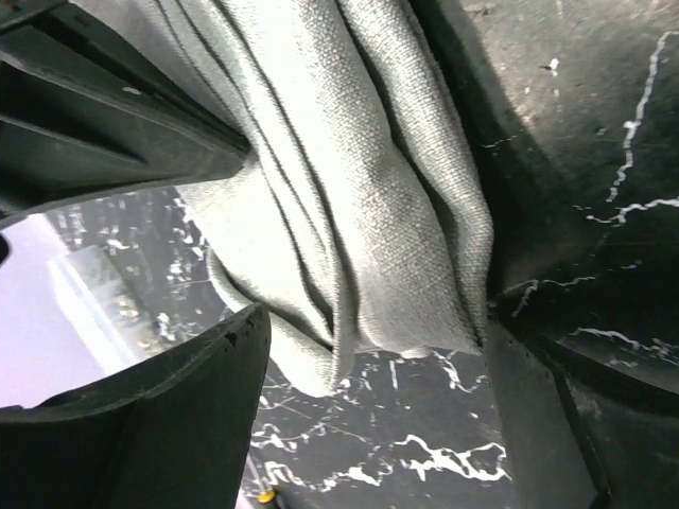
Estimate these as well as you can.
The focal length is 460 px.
Compared with the fingertips, the cloth at <346, 225> sits off to the side by 1.0 cm left.
The cloth at <346, 225> sits 14.9 cm from the camera.
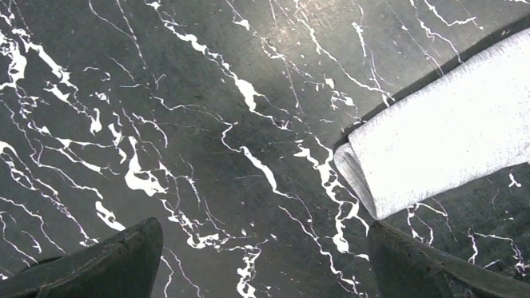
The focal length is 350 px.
Compared with the fingertips, the cloth at <516, 109> sits off to the side by 18.1 cm right.
The cloth at <516, 109> sits 24.7 cm from the camera.
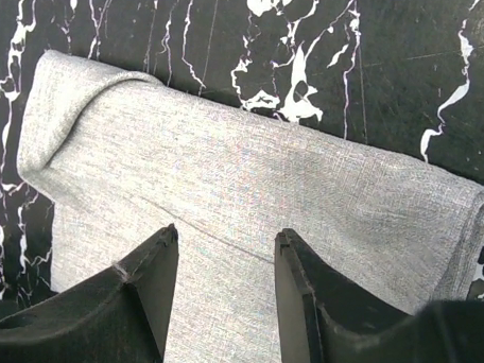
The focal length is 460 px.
Compared with the fingertips, the cloth at <147, 158> sits off to the side by 4.4 cm left.
The cloth at <147, 158> sits 24.5 cm from the camera.
